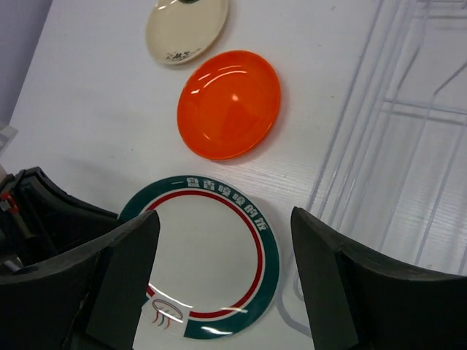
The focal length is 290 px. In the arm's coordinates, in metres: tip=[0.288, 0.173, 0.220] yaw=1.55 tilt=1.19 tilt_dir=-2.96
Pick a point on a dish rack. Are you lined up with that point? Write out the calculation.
Dish rack: at (390, 189)
Where the gripper would land if lowered vertically: (308, 236)
Offset right in the picture ≈ 0.086 m
Offset up in the picture ≈ 0.044 m
Picture right, in the arm's axes = (cos(yaw), sin(yaw)) = (cos(1.55), sin(1.55)) = (0.021, 1.000)
Picture up, in the arm's axes = (-sin(yaw), cos(yaw)) = (-1.000, 0.021)
Move = offset right * picture right + offset up * picture up = 0.086 * (0.021, 1.000) + 0.044 * (-1.000, 0.021) = (-0.042, 0.087) m
Target = tip + move = (0.288, 0.173) + (-0.042, 0.087) = (0.246, 0.260) m
Distance to move = sqrt((-0.042)^2 + 0.087^2) = 0.097 m
Lined up (within 0.02 m)? 0.097 >= 0.02, so no
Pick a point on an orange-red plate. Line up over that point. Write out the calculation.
Orange-red plate: at (229, 102)
Where the gripper would land if lowered vertically: (308, 236)
Offset right in the picture ≈ -0.089 m
Offset up in the picture ≈ 0.179 m
Picture right, in the arm's axes = (cos(yaw), sin(yaw)) = (cos(1.55), sin(1.55)) = (0.021, 1.000)
Picture up, in the arm's axes = (-sin(yaw), cos(yaw)) = (-1.000, 0.021)
Move = offset right * picture right + offset up * picture up = -0.089 * (0.021, 1.000) + 0.179 * (-1.000, 0.021) = (-0.181, -0.085) m
Target = tip + move = (0.288, 0.173) + (-0.181, -0.085) = (0.107, 0.088) m
Distance to move = sqrt((-0.181)^2 + (-0.085)^2) = 0.200 m
Already lined up (within 0.02 m)? 0.200 >= 0.02, so no
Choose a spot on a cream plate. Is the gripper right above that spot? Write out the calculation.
Cream plate: at (182, 28)
Where the gripper would land if lowered vertically: (308, 236)
Offset right in the picture ≈ -0.167 m
Offset up in the picture ≈ 0.327 m
Picture right, in the arm's axes = (cos(yaw), sin(yaw)) = (cos(1.55), sin(1.55)) = (0.021, 1.000)
Picture up, in the arm's axes = (-sin(yaw), cos(yaw)) = (-1.000, 0.021)
Move = offset right * picture right + offset up * picture up = -0.167 * (0.021, 1.000) + 0.327 * (-1.000, 0.021) = (-0.331, -0.160) m
Target = tip + move = (0.288, 0.173) + (-0.331, -0.160) = (-0.043, 0.013) m
Distance to move = sqrt((-0.331)^2 + (-0.160)^2) = 0.368 m
Lined up (within 0.02 m)? 0.368 >= 0.02, so no
